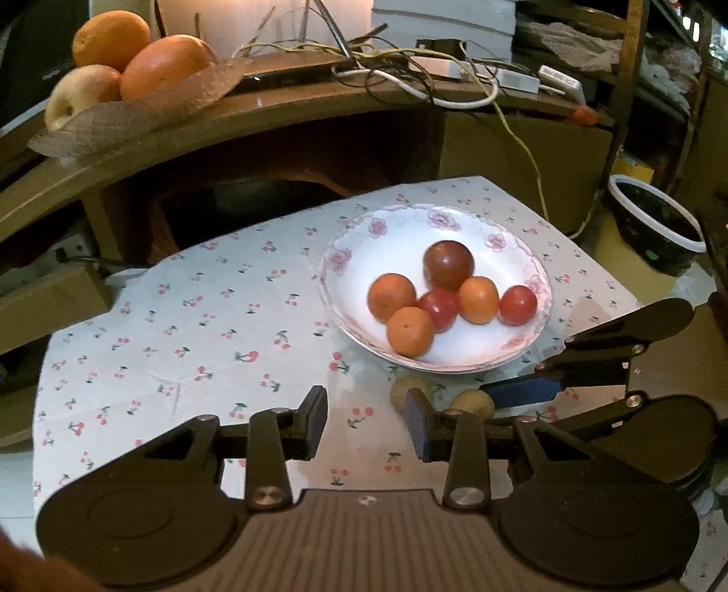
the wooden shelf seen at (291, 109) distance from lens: 26.0 centimeters
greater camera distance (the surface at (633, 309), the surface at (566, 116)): the surface at (566, 116)
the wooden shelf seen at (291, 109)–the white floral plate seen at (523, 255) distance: 24.2 centimeters
